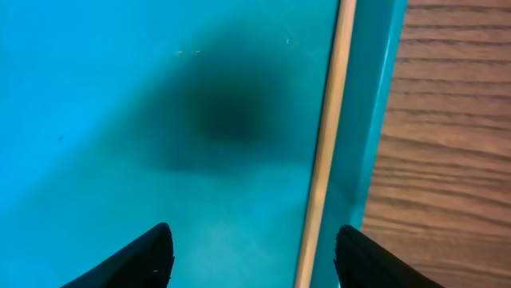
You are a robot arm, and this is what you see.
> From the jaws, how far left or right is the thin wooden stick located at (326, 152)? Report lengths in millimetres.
33 right
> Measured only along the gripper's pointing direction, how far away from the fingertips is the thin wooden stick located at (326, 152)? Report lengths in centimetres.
3.3
